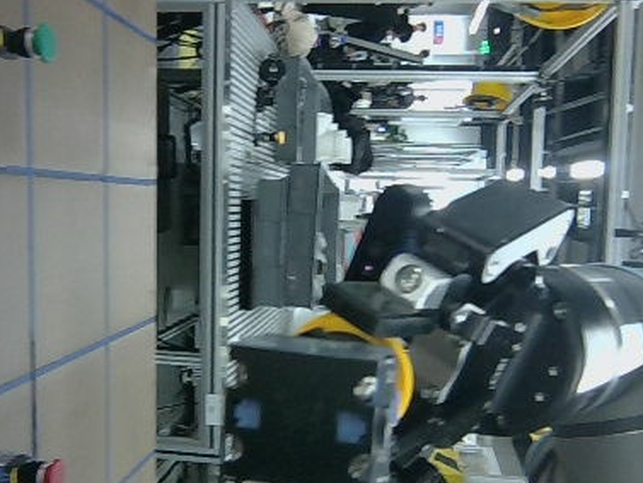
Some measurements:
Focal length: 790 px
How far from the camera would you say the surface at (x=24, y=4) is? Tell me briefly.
88.2 centimeters.
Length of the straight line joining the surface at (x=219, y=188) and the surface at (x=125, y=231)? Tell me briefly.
roughly 74.9 centimeters
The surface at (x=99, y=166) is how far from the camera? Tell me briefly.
About 111.1 centimeters from the camera.
